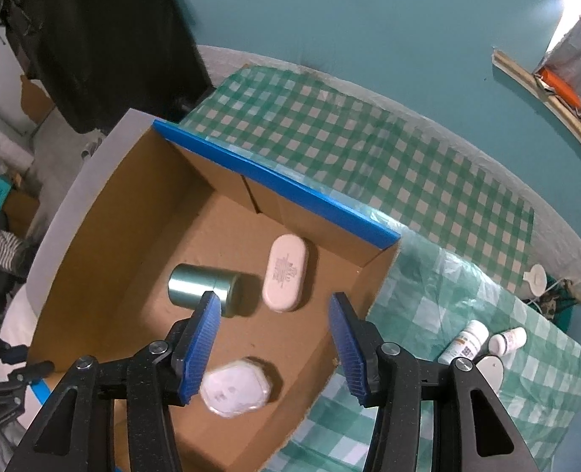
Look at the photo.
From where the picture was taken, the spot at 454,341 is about 21.6 centimetres away.
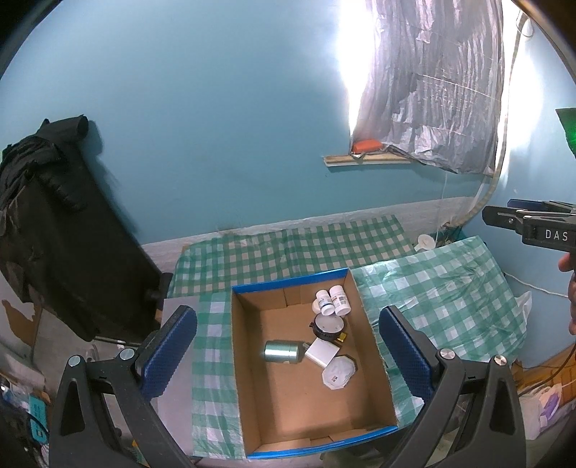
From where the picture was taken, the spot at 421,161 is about 79.5 centimetres away.
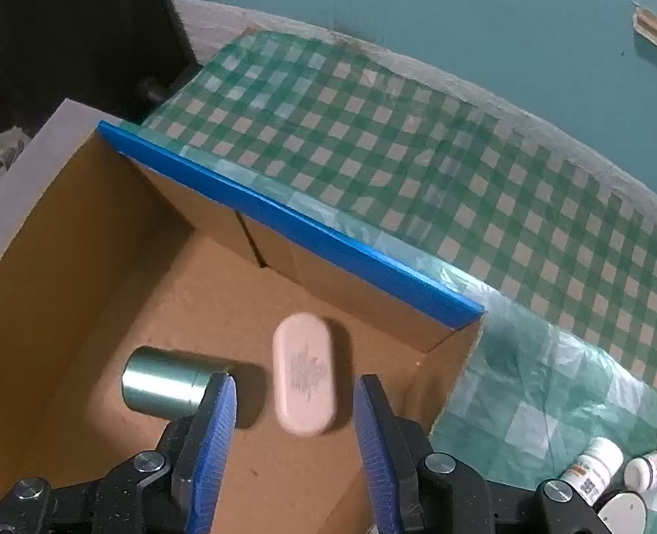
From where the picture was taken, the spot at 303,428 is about 21.6 centimetres away.
